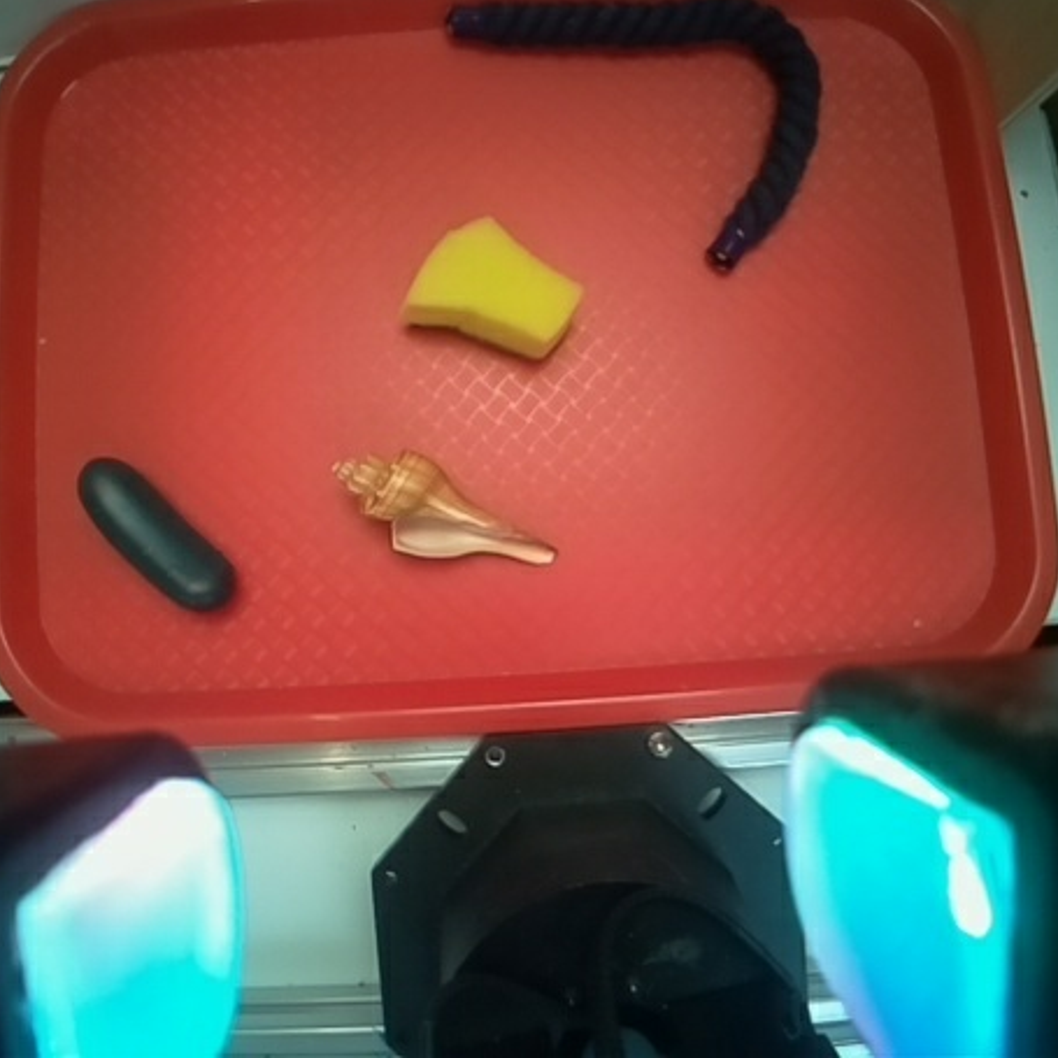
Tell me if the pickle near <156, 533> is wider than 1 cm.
Yes.
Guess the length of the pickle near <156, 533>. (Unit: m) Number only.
0.073
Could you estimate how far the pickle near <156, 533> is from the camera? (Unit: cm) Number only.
27.8
